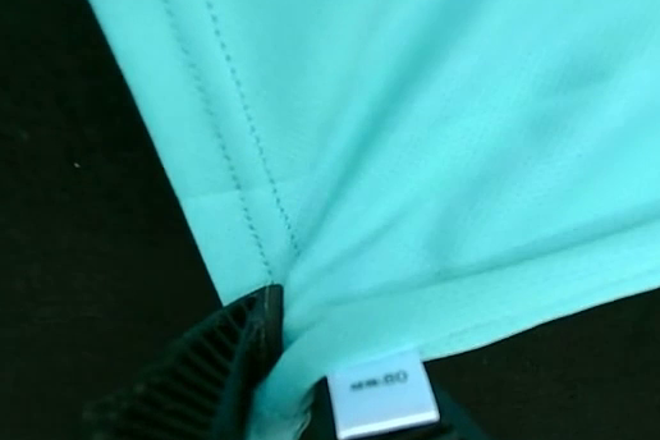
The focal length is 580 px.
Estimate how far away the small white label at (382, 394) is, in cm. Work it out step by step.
Real size: about 1.6 cm
Edge pixels: (332, 405), (430, 385)
Size in the image = sqrt((430 - 332)^2 + (405 - 385)^2) = 100 px
Distance from the camera = focal length * real size / size in the image = 580 * 1.6 / 100 = 9.3 cm
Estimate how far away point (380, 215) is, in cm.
13.2
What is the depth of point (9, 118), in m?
0.130
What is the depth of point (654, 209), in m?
0.146
